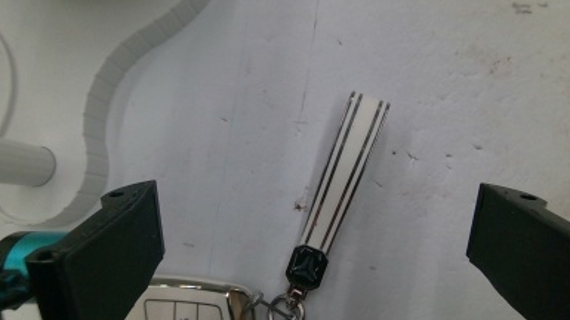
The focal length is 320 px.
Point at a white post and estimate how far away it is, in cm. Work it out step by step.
Pixel: (6, 162)
Edges: (5, 183), (14, 141)
Span in pixels = √((14 - 5)² + (183 - 141)²) = 43 px
True span ≈ 1.8 cm
Distance = focal length × true span / span in pixels = 320 × 1.8 / 43 = 13.4 cm
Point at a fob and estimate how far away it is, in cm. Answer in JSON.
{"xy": [190, 317], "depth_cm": 13.7}
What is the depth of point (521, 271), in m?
0.077
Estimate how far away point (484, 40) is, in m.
0.155
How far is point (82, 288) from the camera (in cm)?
5.8
